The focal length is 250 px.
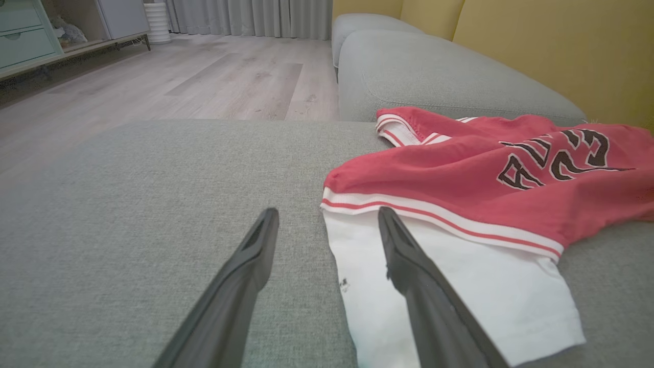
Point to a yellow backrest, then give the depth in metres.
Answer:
(562, 41), 0.688 metres

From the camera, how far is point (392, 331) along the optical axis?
122 millimetres

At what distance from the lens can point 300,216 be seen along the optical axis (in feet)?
0.60

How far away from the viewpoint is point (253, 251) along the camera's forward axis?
79 millimetres

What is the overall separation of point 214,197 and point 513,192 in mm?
239

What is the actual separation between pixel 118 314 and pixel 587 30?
41.83 inches

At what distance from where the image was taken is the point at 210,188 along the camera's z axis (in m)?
0.21

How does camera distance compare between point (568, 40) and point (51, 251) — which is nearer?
point (51, 251)

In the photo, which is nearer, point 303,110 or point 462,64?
point 462,64

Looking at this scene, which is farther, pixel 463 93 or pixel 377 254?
pixel 463 93

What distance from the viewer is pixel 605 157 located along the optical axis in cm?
22.8

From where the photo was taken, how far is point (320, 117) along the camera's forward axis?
49.77 inches

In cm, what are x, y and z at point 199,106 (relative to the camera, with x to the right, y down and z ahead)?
(-67.2, -46.6, 129.1)

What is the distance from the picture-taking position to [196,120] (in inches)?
13.51

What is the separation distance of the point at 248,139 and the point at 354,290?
0.714ft

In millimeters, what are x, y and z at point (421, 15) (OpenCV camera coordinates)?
(669, -1292, 1744)

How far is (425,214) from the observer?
0.567ft

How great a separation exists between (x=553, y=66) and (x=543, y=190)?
0.84 metres
